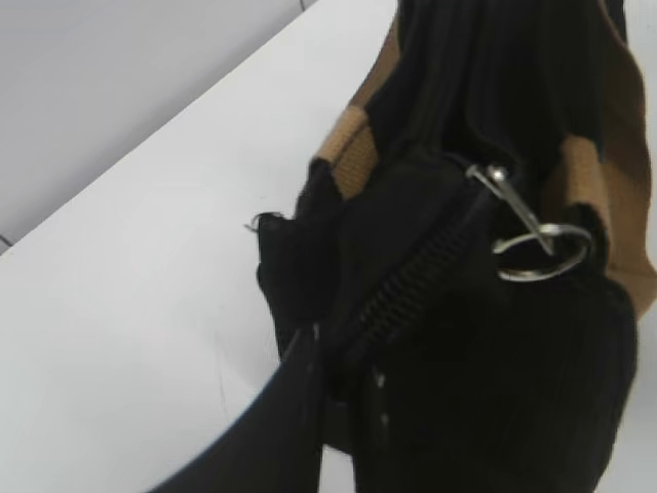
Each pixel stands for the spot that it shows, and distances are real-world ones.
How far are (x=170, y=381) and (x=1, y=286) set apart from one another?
0.505 ft

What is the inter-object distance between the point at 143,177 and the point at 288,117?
0.400 ft

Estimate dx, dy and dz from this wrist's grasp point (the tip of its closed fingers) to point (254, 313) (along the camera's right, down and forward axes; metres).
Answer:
(-0.050, 0.018, 0.190)

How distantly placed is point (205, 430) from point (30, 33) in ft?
1.036

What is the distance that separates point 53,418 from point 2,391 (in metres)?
0.040

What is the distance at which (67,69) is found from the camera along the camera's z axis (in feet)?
1.336

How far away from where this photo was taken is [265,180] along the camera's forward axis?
37.0 centimetres

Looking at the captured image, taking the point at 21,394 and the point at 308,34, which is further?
the point at 308,34

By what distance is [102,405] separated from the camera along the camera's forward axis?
28.6 cm

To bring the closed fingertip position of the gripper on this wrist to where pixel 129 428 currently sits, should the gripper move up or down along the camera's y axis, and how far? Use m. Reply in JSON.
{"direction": "down", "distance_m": 0.074}

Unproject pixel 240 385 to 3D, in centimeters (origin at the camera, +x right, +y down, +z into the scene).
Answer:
(-5.1, 8.6, 28.4)

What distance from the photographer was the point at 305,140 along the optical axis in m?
0.387

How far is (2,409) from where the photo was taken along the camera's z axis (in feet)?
0.955

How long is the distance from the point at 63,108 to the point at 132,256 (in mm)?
162

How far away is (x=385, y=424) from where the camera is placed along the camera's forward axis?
0.255ft

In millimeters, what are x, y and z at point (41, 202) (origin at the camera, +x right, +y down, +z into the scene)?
(-249, -25, 436)

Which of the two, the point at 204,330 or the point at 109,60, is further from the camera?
the point at 109,60

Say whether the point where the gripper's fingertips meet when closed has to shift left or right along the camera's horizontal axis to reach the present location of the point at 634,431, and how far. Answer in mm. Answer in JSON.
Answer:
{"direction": "right", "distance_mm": 140}

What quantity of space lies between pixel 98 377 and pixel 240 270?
0.103 meters

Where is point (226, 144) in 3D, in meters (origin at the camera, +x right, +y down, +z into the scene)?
(-0.083, -0.069, 0.397)

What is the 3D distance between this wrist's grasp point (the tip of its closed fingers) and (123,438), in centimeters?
20.7

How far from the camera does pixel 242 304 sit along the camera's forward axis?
315 millimetres

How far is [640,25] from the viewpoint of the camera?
39.5 centimetres

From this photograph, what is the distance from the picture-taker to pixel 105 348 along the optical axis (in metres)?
0.306

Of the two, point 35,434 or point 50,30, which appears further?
point 50,30
